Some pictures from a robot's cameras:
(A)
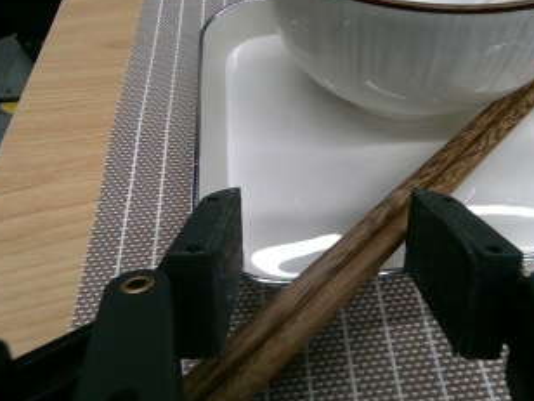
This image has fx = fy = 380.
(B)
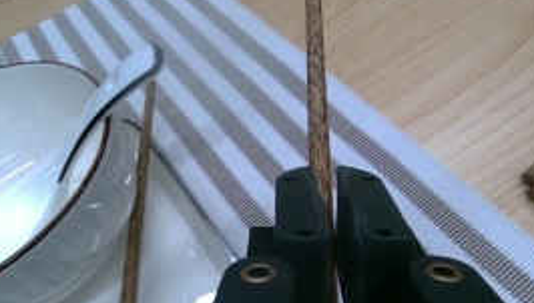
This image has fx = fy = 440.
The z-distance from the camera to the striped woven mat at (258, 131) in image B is 245 mm.
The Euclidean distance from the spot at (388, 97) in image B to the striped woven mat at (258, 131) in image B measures 75 mm.
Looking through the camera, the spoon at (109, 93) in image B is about 162 mm away.
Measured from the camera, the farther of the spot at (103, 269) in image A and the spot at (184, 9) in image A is the spot at (184, 9) in image A.
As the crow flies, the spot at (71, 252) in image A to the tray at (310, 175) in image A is 93 mm.
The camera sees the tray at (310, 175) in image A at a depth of 146 mm.
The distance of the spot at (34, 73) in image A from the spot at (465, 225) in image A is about 216 mm.
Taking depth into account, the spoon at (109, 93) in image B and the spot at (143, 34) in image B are 173 mm apart.
